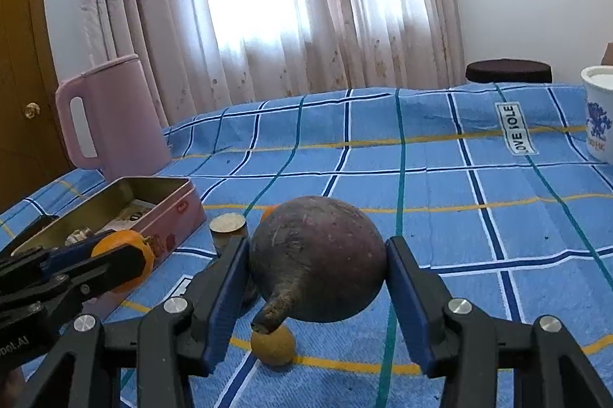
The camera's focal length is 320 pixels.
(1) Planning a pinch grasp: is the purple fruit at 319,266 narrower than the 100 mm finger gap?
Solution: Yes
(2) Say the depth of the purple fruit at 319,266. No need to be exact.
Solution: About 9 cm from the camera.
